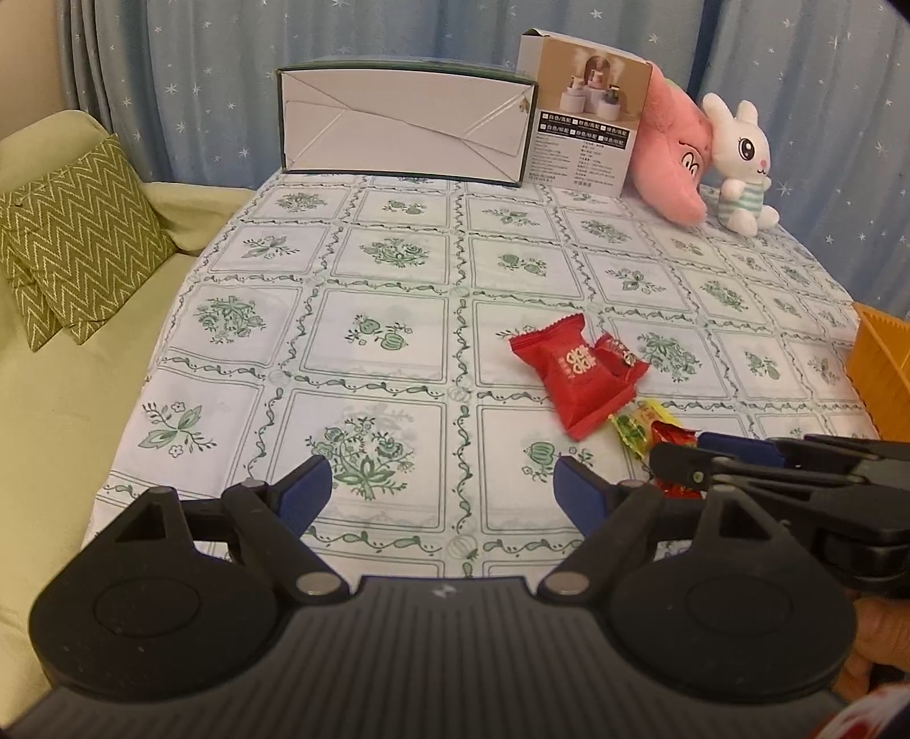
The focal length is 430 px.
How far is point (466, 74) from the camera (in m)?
0.360
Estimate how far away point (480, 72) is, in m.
0.367
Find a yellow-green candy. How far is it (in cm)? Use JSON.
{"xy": [636, 431], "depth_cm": 21.1}
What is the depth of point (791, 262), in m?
0.436
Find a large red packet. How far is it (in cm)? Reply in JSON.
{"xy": [575, 376], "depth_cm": 22.1}
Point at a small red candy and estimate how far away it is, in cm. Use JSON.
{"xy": [620, 356], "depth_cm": 24.2}
